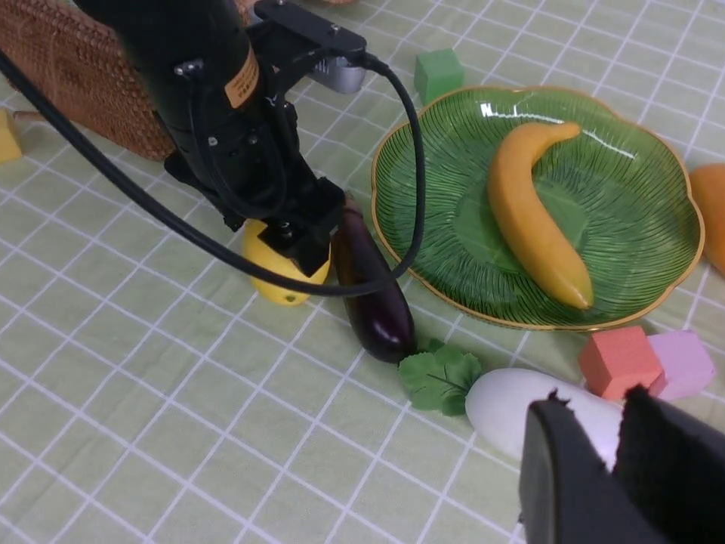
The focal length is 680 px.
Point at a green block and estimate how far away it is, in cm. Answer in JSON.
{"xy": [440, 72], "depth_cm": 62.3}
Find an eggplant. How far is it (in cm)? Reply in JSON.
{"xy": [380, 314], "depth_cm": 47.5}
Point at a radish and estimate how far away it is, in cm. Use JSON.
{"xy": [507, 387], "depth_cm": 42.9}
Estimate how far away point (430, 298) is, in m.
0.523
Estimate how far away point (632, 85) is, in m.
0.656
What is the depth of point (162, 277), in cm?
54.0
